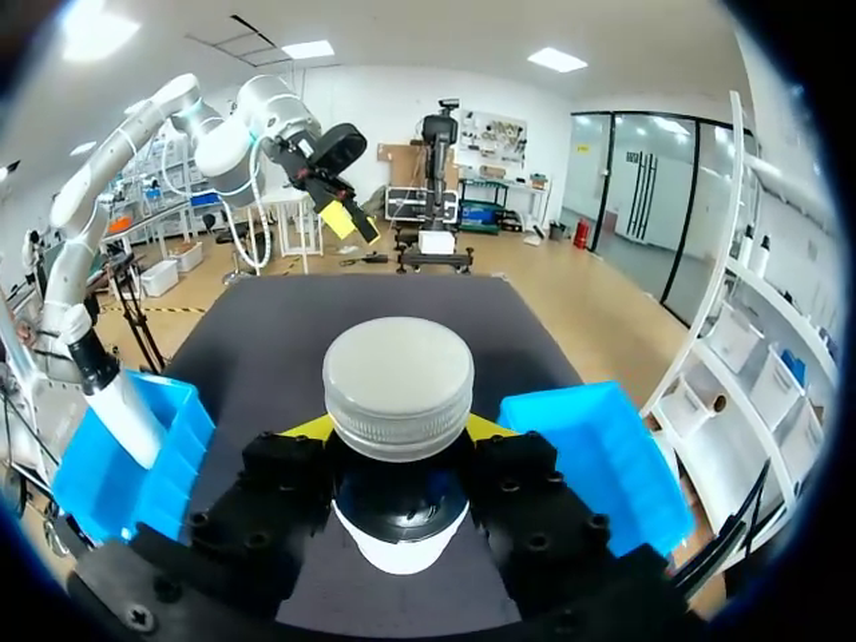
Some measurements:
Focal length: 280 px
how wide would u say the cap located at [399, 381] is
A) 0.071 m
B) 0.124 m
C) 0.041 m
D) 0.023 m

C

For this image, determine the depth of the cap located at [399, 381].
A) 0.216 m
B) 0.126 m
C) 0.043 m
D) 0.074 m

D

